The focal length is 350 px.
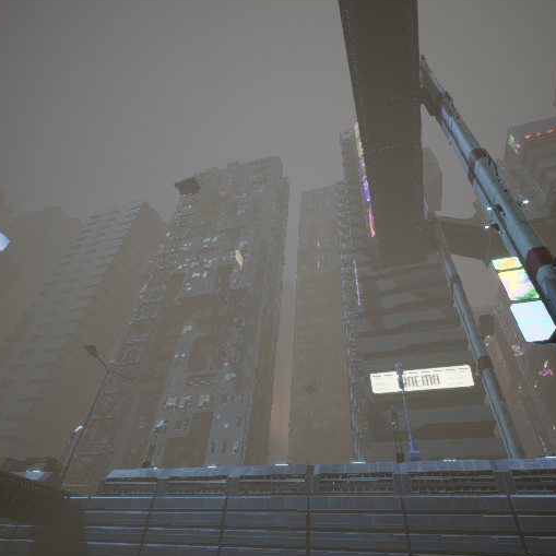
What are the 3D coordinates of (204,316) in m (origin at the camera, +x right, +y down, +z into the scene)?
(-11.99, 6.27, 58.11)

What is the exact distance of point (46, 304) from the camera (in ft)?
247

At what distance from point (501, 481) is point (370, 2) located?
34799 mm

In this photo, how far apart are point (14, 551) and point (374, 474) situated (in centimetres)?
2789

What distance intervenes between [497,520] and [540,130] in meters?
59.5

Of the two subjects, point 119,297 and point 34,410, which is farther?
point 119,297

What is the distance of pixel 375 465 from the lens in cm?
2415

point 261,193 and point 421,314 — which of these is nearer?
point 421,314

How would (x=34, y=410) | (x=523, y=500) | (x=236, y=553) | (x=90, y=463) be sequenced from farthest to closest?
(x=34, y=410)
(x=90, y=463)
(x=236, y=553)
(x=523, y=500)

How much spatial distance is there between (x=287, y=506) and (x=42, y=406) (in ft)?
174

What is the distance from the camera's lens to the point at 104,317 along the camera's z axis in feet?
243

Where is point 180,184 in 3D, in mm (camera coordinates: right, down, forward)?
(-13228, -12857, 47960)

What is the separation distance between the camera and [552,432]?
46.0 metres

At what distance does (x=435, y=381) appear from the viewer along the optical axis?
36456 millimetres

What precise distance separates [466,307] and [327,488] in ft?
64.0

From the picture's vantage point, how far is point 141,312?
6134cm

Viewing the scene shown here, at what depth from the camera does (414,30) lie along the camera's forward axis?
28291mm

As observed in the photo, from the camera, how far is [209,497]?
83.8ft

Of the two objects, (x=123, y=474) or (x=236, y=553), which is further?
(x=123, y=474)

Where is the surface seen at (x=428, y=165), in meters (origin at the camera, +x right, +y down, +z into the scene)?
(29.92, -22.31, 67.98)

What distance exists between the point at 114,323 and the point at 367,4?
72213 mm

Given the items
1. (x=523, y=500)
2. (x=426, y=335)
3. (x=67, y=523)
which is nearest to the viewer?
(x=523, y=500)

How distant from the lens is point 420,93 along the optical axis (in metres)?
30.2
